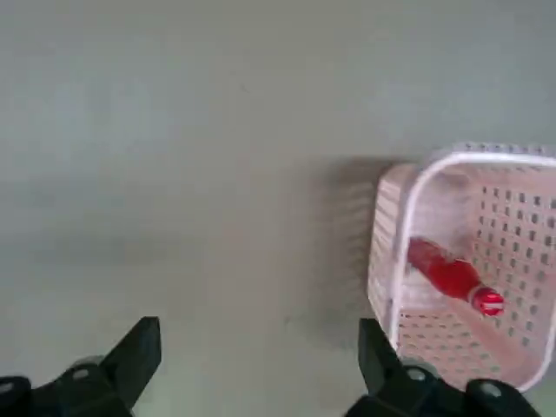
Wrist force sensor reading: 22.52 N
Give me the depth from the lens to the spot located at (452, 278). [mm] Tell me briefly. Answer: About 406 mm from the camera.
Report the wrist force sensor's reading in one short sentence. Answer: The wrist force sensor reads 22.52 N.
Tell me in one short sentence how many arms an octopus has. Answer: An octopus has eight arms.
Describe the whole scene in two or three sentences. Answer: A pale pink plastic basket with holes in its sides sits on a plain grey surface, with a red bottle lying inside it. The two black fingers of a gripper reach in from the bottom edge of the picture. The rest of the surface is empty.
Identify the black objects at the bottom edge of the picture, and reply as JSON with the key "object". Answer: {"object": "gripper fingers"}
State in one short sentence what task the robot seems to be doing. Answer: The robot seems to be putting an item into a container or taking it out.
